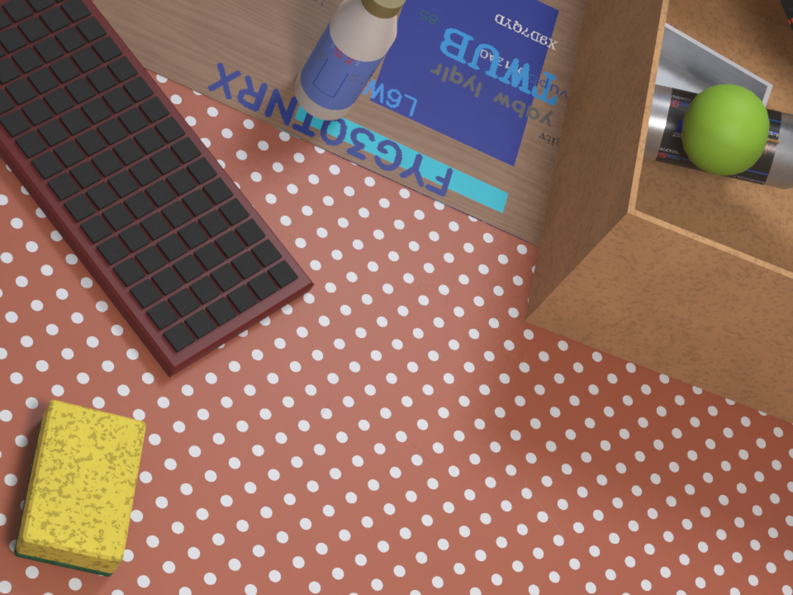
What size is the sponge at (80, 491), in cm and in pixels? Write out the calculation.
Physical size ≈ 10.2 cm
Edge pixels: (65, 567), (97, 410)
Size in the image = √((97 − 65)² + (567 − 410)²) = 160 px
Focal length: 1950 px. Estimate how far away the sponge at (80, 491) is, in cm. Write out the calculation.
Distance = focal length × physical size ÷ size in the image = 1950 × 10.2 ÷ 160 = 124.3 cm
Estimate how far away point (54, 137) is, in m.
1.353
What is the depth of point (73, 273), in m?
1.330
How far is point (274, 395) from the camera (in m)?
1.344
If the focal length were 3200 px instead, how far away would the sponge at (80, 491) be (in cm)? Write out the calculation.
Distance = focal length × physical size ÷ size in the image = 3200 × 10.2 ÷ 160 = 204.0 cm
